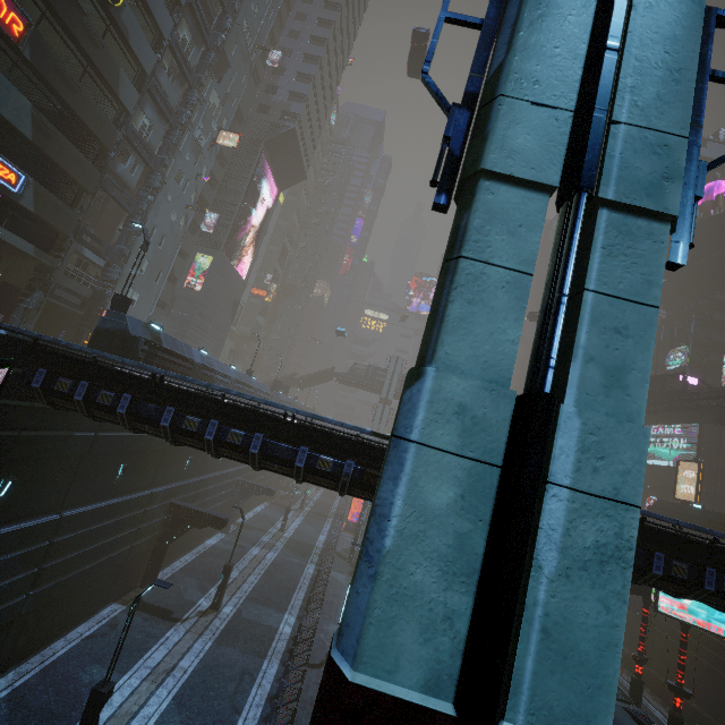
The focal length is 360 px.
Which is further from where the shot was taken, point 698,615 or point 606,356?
point 698,615

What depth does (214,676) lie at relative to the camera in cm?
1614

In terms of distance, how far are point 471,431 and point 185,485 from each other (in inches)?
982

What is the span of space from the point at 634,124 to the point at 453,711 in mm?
5418

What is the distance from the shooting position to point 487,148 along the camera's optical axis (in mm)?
3572

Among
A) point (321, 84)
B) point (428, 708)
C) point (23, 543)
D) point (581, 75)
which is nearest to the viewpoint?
point (428, 708)

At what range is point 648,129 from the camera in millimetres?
3609

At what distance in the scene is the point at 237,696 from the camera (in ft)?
50.7

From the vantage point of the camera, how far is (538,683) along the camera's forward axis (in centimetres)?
267

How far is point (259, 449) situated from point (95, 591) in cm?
1515

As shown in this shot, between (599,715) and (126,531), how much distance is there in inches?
857

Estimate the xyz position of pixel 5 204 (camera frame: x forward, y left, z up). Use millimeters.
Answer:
(17984, 17731, 7840)

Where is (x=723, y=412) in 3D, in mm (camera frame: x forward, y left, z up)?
(33750, -33592, -4693)

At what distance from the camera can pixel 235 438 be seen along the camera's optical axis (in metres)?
10.3

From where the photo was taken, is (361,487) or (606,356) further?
(361,487)

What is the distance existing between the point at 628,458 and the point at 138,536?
926 inches

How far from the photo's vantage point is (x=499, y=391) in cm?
310

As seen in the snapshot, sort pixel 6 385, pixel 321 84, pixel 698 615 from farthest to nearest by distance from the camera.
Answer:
pixel 321 84
pixel 698 615
pixel 6 385

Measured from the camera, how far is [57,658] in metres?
14.7

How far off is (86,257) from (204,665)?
27062 mm

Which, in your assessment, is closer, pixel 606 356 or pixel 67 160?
pixel 606 356

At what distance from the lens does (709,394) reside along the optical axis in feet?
110

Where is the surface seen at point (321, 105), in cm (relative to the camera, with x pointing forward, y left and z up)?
(5119, 584, 3623)
